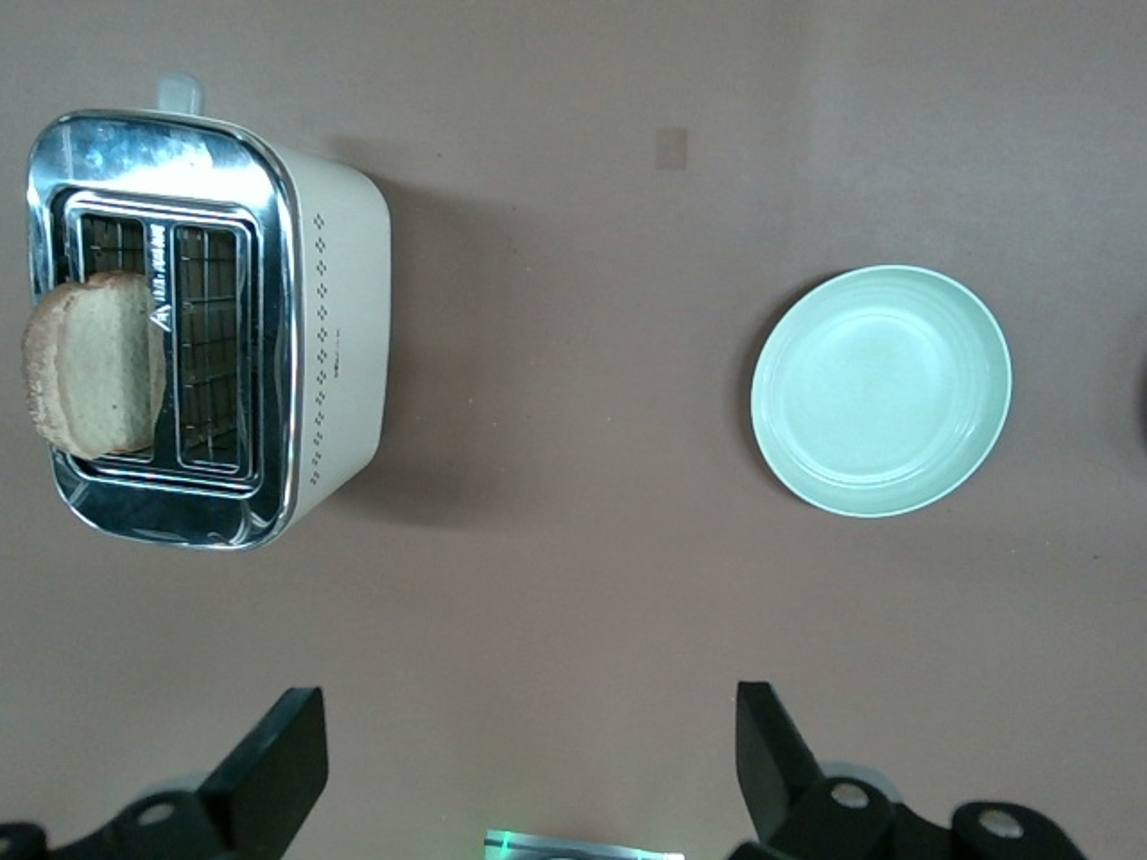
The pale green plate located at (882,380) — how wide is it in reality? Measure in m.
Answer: 0.198m
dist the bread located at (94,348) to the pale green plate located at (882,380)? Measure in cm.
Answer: 53.2cm
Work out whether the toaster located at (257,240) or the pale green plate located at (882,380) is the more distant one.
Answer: the pale green plate
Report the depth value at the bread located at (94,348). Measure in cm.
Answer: 37.1cm
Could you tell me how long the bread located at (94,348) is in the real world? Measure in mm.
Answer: 95mm
